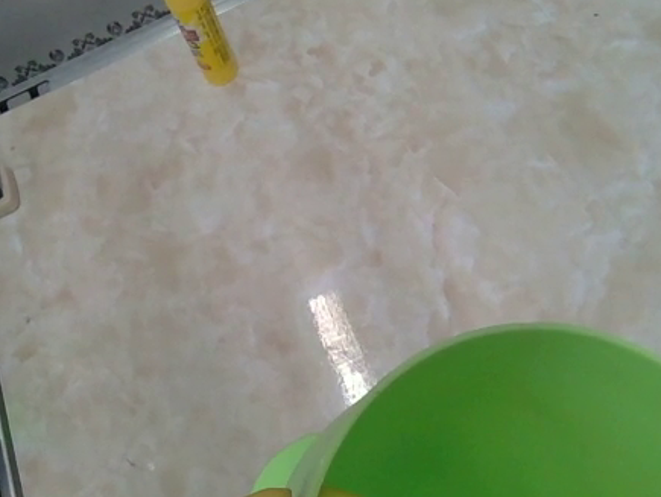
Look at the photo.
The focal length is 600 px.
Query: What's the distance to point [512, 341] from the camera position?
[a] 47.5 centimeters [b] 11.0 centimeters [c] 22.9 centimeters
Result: b
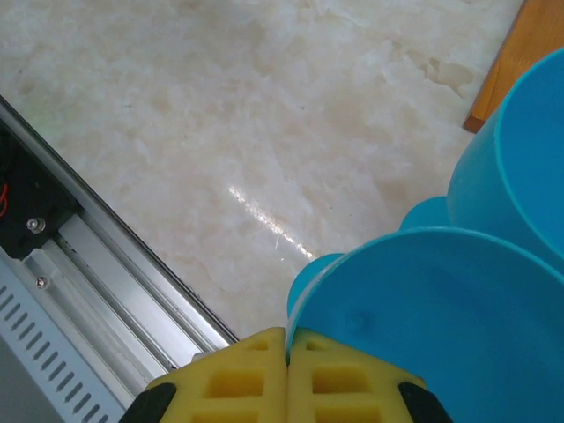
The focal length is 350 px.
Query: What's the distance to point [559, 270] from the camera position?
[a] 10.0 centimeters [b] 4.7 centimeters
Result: a
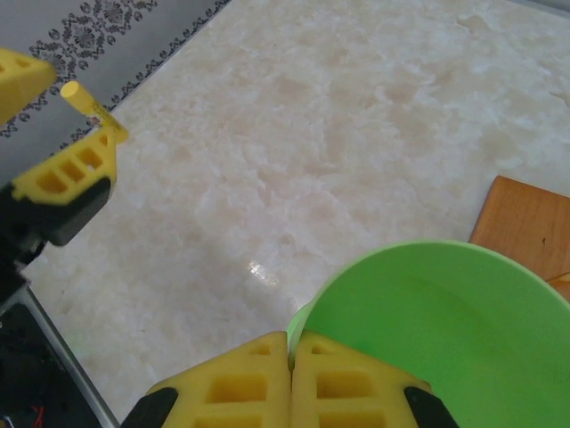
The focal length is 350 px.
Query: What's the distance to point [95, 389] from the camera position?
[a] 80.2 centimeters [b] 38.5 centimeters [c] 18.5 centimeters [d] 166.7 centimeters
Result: b
